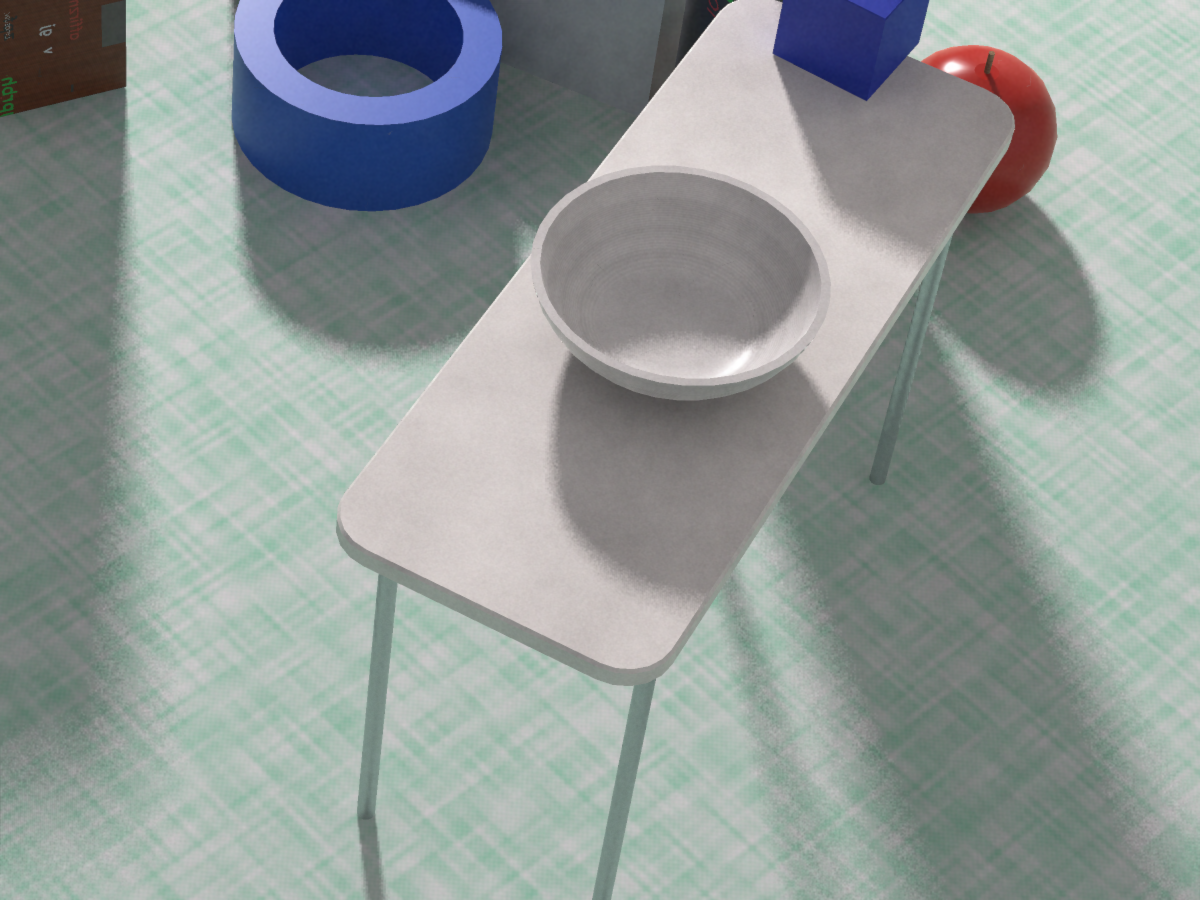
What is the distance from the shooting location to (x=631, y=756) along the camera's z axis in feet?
3.31

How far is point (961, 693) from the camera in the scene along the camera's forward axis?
1.17 meters

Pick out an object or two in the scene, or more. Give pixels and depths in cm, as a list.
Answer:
- bowl (679, 281): 103.7 cm

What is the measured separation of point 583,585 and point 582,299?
11.0cm

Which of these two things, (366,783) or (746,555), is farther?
(746,555)

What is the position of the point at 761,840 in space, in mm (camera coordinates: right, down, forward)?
(56, 135, 1121)

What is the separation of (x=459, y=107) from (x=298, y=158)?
0.07 metres

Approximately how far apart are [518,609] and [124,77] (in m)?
0.46

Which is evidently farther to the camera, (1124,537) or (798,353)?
(1124,537)

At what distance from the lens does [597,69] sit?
1.34 meters

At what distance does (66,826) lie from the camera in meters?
1.09

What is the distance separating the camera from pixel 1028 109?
1292 millimetres

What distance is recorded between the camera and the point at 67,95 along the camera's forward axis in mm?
1315

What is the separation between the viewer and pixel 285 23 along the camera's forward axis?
131.4 cm

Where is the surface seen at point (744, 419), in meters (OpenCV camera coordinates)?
(0.045, -0.009, 1.007)

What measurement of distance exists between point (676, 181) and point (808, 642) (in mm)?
218

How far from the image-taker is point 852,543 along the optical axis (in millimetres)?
1212

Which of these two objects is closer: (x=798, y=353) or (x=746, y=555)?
(x=798, y=353)
